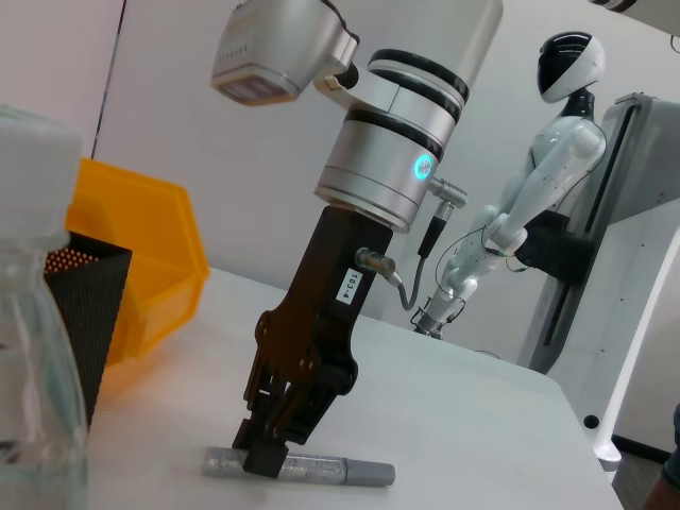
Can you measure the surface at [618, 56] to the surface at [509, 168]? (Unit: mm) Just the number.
527
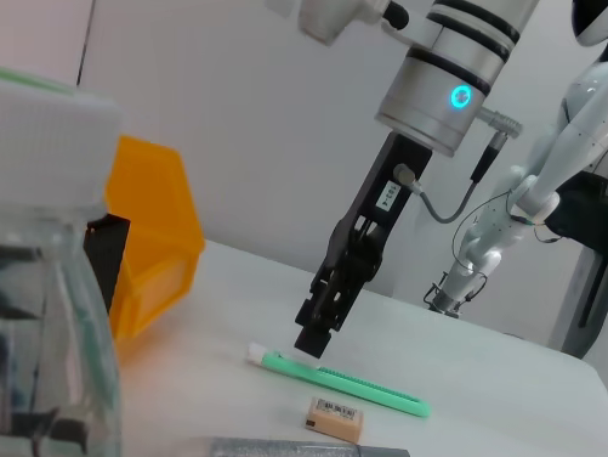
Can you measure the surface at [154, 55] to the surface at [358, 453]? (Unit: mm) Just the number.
550
